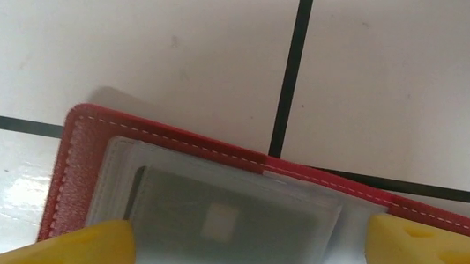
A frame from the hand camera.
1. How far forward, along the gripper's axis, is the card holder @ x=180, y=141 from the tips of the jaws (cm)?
1.7cm
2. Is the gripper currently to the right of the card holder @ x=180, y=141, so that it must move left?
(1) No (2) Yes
(2)
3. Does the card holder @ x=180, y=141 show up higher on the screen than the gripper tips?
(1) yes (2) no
(1)
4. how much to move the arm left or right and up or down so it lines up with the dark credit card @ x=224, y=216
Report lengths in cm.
left by 0.7cm, then up by 0.0cm
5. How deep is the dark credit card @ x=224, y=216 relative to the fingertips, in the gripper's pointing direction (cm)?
0.8cm
